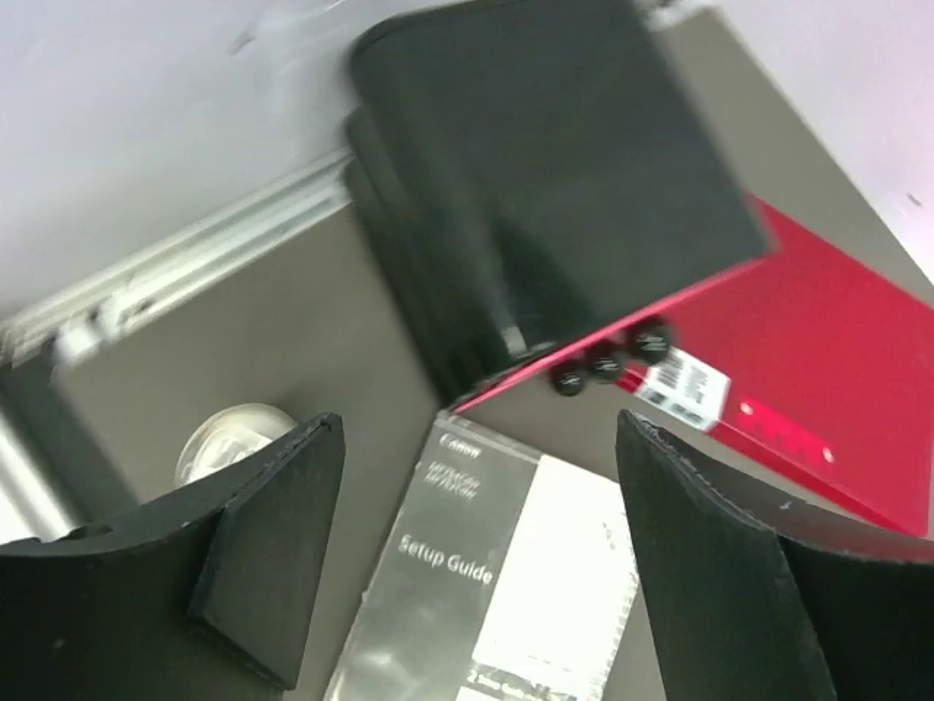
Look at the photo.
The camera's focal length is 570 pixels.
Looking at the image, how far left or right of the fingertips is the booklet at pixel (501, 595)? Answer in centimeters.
My estimate is 1.8 centimeters right.
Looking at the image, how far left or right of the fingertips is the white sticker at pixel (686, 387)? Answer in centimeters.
My estimate is 17.5 centimeters right.
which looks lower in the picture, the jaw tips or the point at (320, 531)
The point at (320, 531) is lower in the picture.
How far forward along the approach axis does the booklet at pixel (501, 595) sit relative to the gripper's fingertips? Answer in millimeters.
Approximately 47 millimeters.
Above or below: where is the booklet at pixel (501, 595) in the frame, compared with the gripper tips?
In the frame, the booklet at pixel (501, 595) is below the gripper tips.
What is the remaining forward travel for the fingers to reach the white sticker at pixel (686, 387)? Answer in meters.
0.204 meters in the pointing direction.
